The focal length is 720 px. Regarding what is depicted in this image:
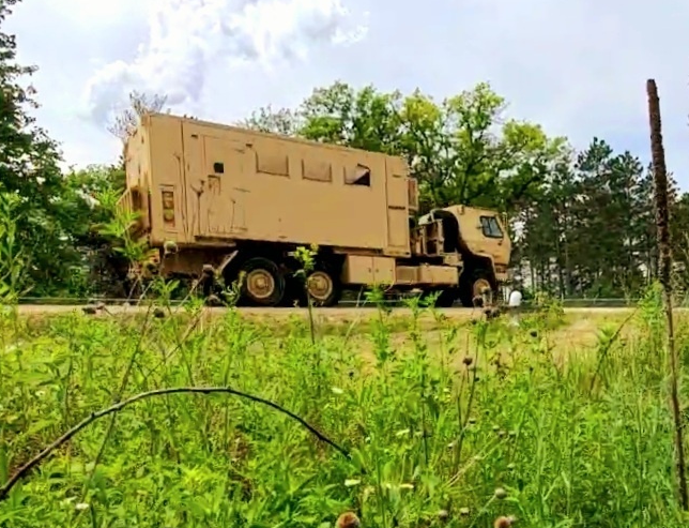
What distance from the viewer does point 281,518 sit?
1490mm

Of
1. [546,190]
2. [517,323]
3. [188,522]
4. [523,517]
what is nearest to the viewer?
[188,522]

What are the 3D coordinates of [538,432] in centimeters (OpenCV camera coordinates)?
(55, 47, 208)

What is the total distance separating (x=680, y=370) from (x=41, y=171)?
58.8 ft

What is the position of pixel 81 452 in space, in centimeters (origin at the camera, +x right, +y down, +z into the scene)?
(-63, 45, 173)

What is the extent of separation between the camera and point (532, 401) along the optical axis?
2.33 meters

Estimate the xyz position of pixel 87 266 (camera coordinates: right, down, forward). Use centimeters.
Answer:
(-672, 6, 1872)

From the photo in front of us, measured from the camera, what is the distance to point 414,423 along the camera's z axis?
2101 millimetres

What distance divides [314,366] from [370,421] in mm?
511

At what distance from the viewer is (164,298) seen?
2.02 metres

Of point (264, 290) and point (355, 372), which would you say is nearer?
point (355, 372)

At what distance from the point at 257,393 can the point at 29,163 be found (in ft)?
59.0

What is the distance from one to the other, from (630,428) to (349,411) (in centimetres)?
85

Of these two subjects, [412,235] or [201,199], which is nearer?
[201,199]

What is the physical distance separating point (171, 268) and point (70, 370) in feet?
32.7

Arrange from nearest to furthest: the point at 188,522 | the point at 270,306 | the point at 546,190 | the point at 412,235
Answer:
1. the point at 188,522
2. the point at 270,306
3. the point at 412,235
4. the point at 546,190

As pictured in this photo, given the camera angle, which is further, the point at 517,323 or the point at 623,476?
the point at 517,323

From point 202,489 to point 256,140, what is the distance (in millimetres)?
11824

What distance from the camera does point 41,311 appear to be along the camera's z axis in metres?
5.18

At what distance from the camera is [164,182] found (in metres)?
11.5

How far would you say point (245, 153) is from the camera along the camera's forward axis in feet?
41.3

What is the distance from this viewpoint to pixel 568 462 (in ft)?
6.52

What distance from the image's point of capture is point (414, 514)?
1449 millimetres
